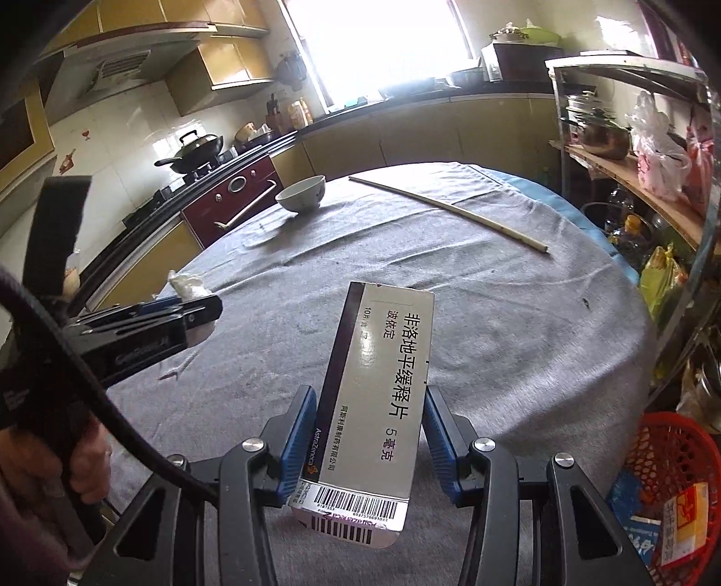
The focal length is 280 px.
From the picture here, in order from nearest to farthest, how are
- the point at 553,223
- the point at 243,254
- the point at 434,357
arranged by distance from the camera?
the point at 434,357, the point at 553,223, the point at 243,254

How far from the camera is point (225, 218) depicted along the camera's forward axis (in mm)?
911

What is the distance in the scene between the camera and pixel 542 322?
0.198m

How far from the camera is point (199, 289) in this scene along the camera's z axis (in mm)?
188

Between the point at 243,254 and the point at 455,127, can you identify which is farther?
the point at 455,127

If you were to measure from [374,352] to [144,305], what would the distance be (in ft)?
0.577

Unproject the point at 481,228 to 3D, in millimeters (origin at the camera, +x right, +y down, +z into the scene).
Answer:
(156, -86, 332)

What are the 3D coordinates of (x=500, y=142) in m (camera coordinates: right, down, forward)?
(0.714, -0.799, 1.170)

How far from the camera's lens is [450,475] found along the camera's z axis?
69mm

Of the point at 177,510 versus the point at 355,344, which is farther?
the point at 355,344

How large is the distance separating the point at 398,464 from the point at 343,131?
1605 millimetres

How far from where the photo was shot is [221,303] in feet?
0.644

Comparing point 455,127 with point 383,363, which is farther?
point 455,127

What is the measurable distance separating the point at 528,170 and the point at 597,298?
140.2 centimetres

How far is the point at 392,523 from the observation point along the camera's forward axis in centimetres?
7.2

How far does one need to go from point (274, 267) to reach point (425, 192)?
0.288 meters

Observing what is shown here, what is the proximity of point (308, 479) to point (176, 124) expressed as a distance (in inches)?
74.52

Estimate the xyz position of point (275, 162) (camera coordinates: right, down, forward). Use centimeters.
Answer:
(-41.3, -64.2, 122.2)

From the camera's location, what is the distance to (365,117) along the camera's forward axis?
1.299m

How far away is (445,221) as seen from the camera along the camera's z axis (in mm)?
372

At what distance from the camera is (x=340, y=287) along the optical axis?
1.069 ft

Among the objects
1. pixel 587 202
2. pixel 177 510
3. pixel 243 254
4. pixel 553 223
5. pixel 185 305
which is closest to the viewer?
pixel 177 510

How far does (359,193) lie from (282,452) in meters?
0.565
